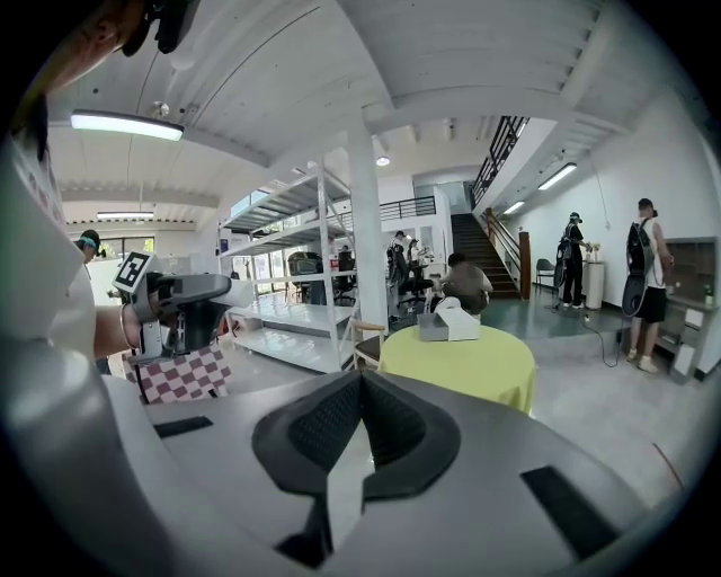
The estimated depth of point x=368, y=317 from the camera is 5.6 ft.
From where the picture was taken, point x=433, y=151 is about 19.6 ft away.
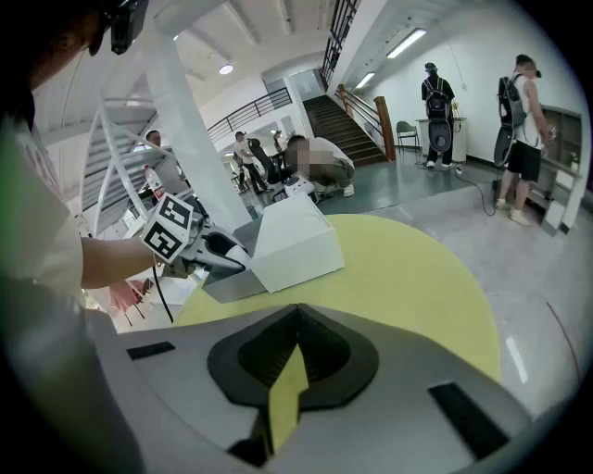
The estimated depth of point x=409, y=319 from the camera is 0.4 ft.
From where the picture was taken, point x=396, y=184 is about 4.7 ft away.
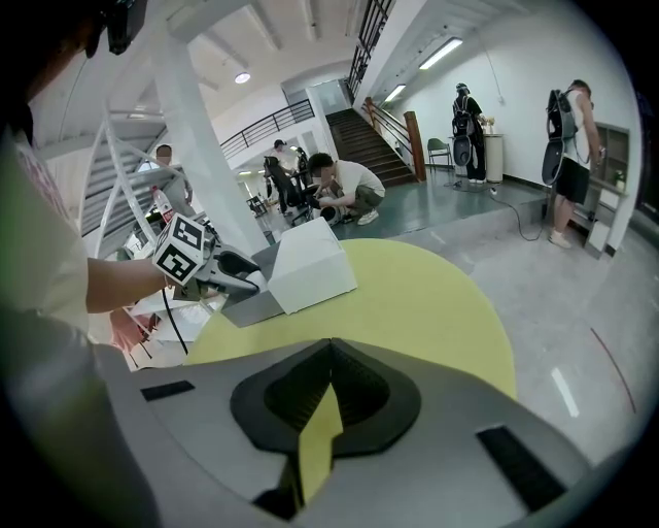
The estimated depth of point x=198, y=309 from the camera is 5.0 ft.
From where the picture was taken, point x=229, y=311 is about 0.9 ft away.
